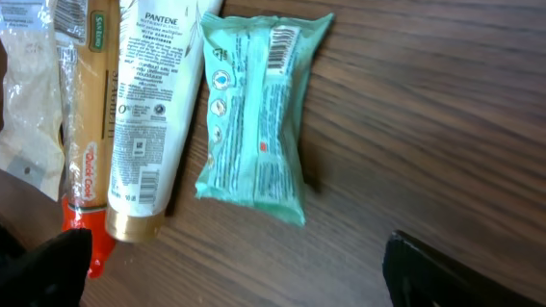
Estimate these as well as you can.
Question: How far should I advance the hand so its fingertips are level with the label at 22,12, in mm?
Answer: 250 millimetres

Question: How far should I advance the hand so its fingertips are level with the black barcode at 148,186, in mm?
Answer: 126 millimetres

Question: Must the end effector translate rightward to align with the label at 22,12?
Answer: Nope

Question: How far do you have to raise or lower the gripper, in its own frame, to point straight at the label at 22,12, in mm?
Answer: Up by 53 millimetres

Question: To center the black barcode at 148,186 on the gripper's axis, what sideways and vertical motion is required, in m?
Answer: Left by 0.066 metres and down by 0.065 metres

